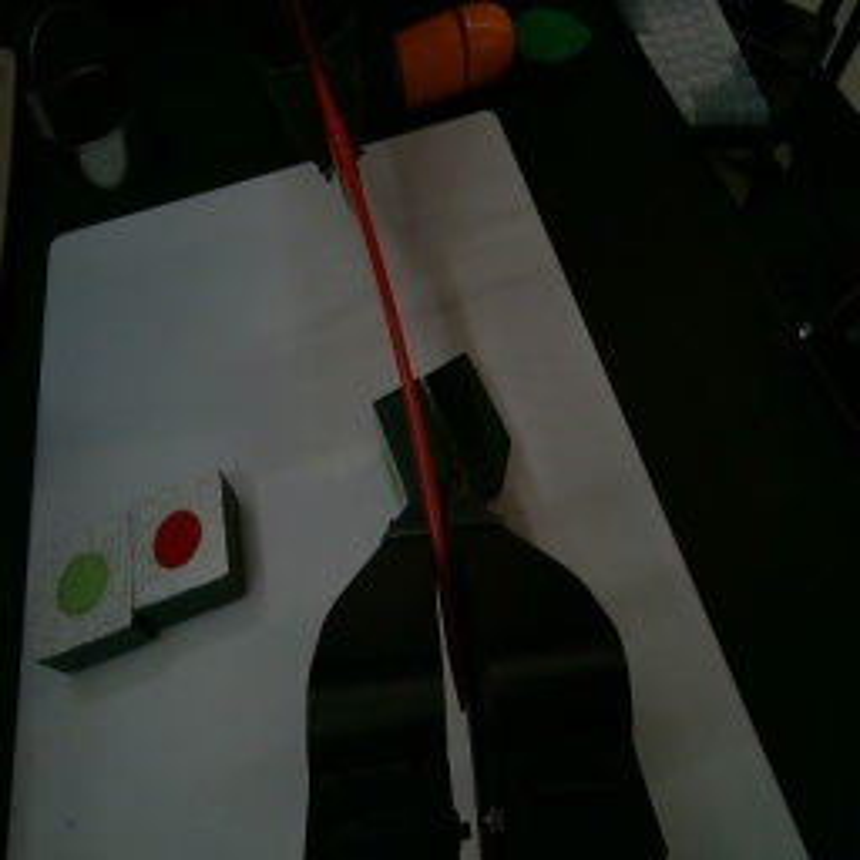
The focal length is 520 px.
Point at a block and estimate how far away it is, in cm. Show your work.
Pixel: (186, 539)
Edge pixels: (137, 555), (241, 545)
Size in the image = √((241 - 137)² + (555 - 545)²) = 104 px
Real size ≈ 3.7 cm
Distance from the camera = focal length × real size / size in the image = 520 × 3.7 / 104 = 18.5 cm
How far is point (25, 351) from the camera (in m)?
0.250
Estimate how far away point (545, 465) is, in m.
0.217
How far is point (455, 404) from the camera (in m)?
0.188
